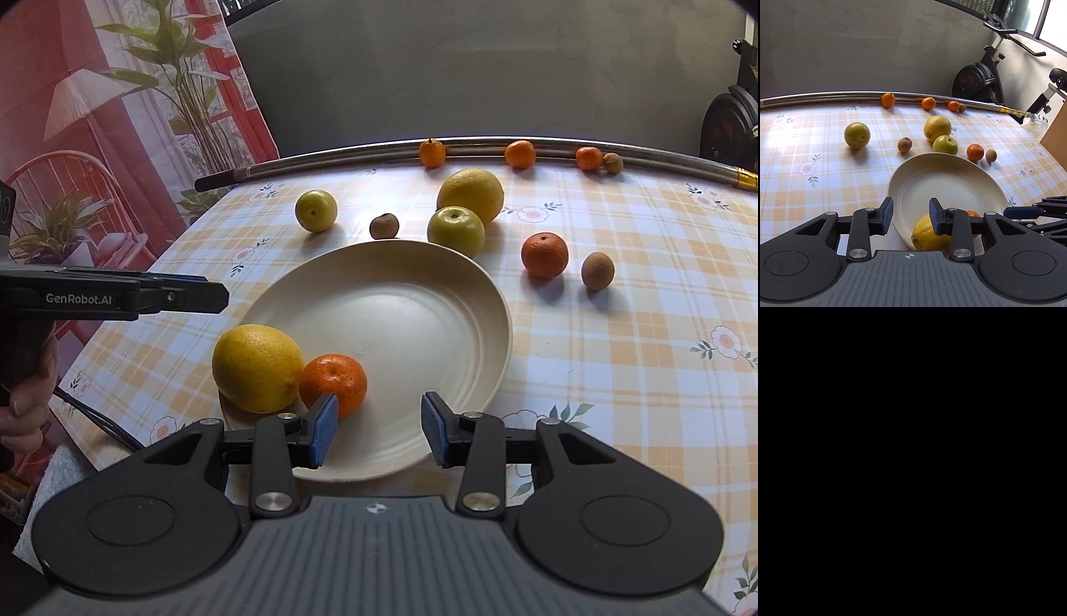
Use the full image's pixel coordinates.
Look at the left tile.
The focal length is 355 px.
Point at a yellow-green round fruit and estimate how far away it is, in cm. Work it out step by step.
Pixel: (316, 211)
Edges: (294, 210), (337, 210)
Apparent size = 337 - 294 = 43 px
True size: about 4.4 cm
Depth = focal length * true size / apparent size = 355 * 4.4 / 43 = 36.3 cm
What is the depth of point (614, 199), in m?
0.294
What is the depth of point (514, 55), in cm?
95.2
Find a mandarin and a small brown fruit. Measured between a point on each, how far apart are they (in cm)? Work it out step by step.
Mandarin: pixel (334, 381), depth: about 18.1 cm
Small brown fruit: pixel (384, 226), depth: about 31.3 cm
Gap in the image plane: about 11.8 cm
Depth gap = 31.3 - 18.1 = 13.2 cm
Distance = sqrt(gap in the image plane^2 + depth gap^2) = sqrt(11.8^2 + 13.2^2) = 17.7 cm
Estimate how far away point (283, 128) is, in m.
1.518
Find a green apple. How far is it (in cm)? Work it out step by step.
Pixel: (456, 231)
Edges: (430, 218), (484, 239)
Apparent size = sqrt((484 - 430)^2 + (239 - 218)^2) = 58 px
True size: about 4.5 cm
Depth = focal length * true size / apparent size = 355 * 4.5 / 58 = 27.5 cm
